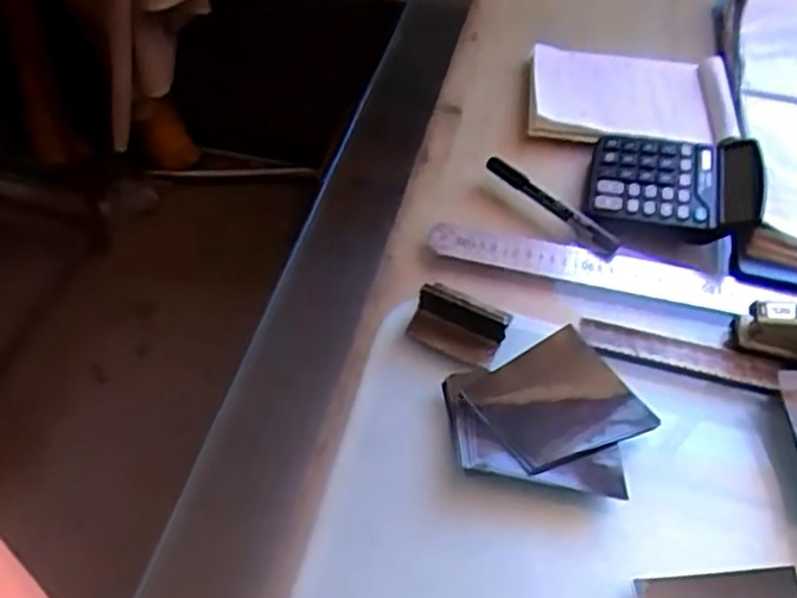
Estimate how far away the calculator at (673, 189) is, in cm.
69.5
